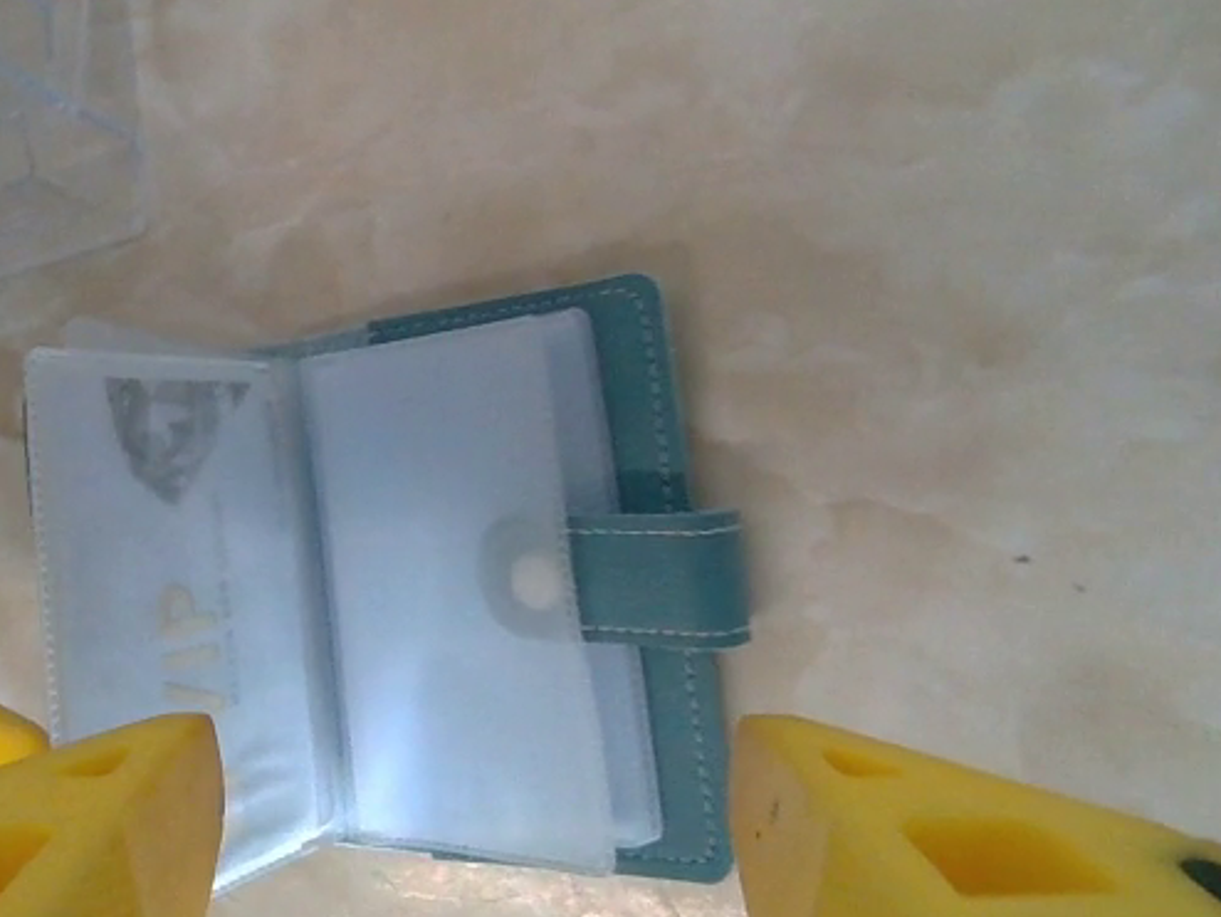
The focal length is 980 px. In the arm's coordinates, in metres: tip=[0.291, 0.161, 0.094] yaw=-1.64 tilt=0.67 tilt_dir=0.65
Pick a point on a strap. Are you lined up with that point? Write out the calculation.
Strap: at (661, 582)
Going straight down, the gripper lands at: (680, 632)
Gap right in the image: about -0.003 m
Gap up in the image: about 0.008 m
Image right, in the arm's axes = (cos(yaw), sin(yaw)) = (cos(-1.64), sin(-1.64)) = (-0.069, -0.998)
Image up, in the arm's axes = (-sin(yaw), cos(yaw)) = (0.998, -0.069)
Move = gap right * image right + gap up * image up = -0.003 * (-0.069, -0.998) + 0.008 * (0.998, -0.069) = (0.008, 0.002) m
New position = tip + move = (0.291, 0.161) + (0.008, 0.002) = (0.299, 0.163) m
Length of the move = sqrt(0.008^2 + 0.002^2) = 0.008 m
Lined up (within 0.02 m)? 0.008 < 0.02, so yes
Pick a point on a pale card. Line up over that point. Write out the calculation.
Pale card: at (164, 500)
Going straight down, the gripper lands at: (680, 632)
Gap right in the image: about -0.084 m
Gap up in the image: about 0.020 m
Image right, in the arm's axes = (cos(yaw), sin(yaw)) = (cos(-1.64), sin(-1.64)) = (-0.069, -0.998)
Image up, in the arm's axes = (-sin(yaw), cos(yaw)) = (0.998, -0.069)
Move = gap right * image right + gap up * image up = -0.084 * (-0.069, -0.998) + 0.020 * (0.998, -0.069) = (0.026, 0.082) m
New position = tip + move = (0.291, 0.161) + (0.026, 0.082) = (0.317, 0.243) m
Length of the move = sqrt(0.026^2 + 0.082^2) = 0.086 m
Lined up to begin with (within 0.02 m)? 0.086 >= 0.02, so no
